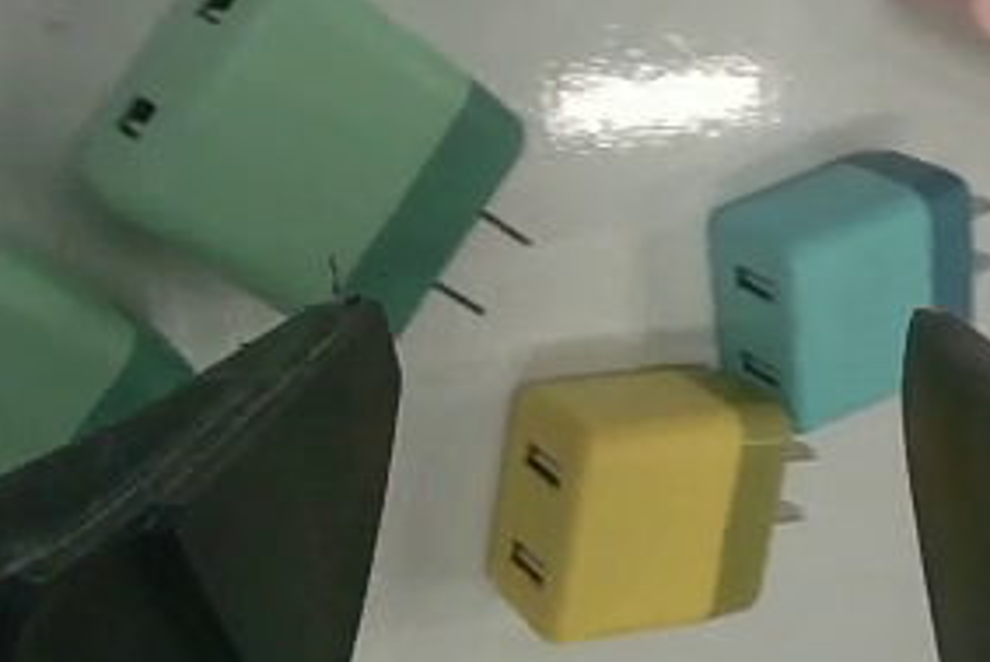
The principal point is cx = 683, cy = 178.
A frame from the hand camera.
Query: Give the 3D coordinates of the teal plug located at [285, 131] relative to the camera origin, in centimeters, with the axis convention x right, y down, z forward.
Result: (-5.1, -0.6, 17.5)
